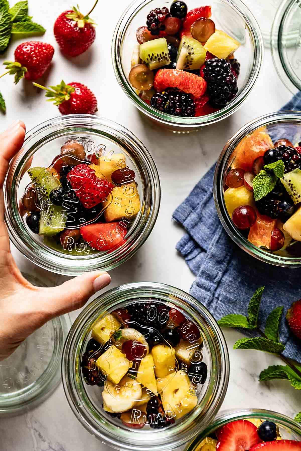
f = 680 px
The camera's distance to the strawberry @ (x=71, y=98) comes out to 49.3 centimetres.
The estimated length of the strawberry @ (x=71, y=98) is 4.9 centimetres.
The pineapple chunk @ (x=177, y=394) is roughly 2.9 centimetres across.
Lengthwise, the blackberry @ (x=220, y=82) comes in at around 3.4 centimetres.
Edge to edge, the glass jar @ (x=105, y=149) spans 10.8 centimetres.
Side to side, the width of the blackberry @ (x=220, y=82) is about 2.0 centimetres.
